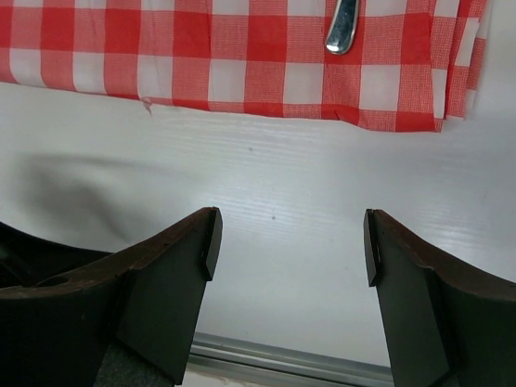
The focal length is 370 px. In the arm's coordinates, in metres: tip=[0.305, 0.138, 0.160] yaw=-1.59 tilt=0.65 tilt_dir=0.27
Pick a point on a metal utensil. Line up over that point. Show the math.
Metal utensil: pixel (341, 33)
Spot straight below the gripper: (338, 149)
Error right in the image ≈ 0.002 m
Error up in the image ≈ 0.084 m
Image right, in the arm's axes = (cos(yaw), sin(yaw)) = (cos(-1.59), sin(-1.59)) = (-0.019, -1.000)
Image up, in the arm's axes = (-sin(yaw), cos(yaw)) = (1.000, -0.019)
Move = error right × image right + error up × image up = 0.002 × (-0.019, -1.000) + 0.084 × (1.000, -0.019) = (0.084, -0.004) m
Target = tip + move = (0.305, 0.138) + (0.084, -0.004) = (0.389, 0.134) m
Distance to move = √(0.084² + (-0.004)²) = 0.084 m
Lined up to begin with (within 0.02 m)? 0.084 ≥ 0.02, so no
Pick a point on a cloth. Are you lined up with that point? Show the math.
Cloth: pixel (199, 29)
Spot straight below the gripper: (338, 149)
Error right in the image ≈ -0.101 m
Error up in the image ≈ 0.089 m
Image right, in the arm's axes = (cos(yaw), sin(yaw)) = (cos(-1.59), sin(-1.59)) = (-0.019, -1.000)
Image up, in the arm's axes = (-sin(yaw), cos(yaw)) = (1.000, -0.019)
Move = error right × image right + error up × image up = -0.101 × (-0.019, -1.000) + 0.089 × (1.000, -0.019) = (0.091, 0.099) m
Target = tip + move = (0.305, 0.138) + (0.091, 0.099) = (0.396, 0.237) m
Distance to move = √(0.091² + 0.099²) = 0.134 m
Lined up (within 0.02 m)? 0.134 ≥ 0.02, so no
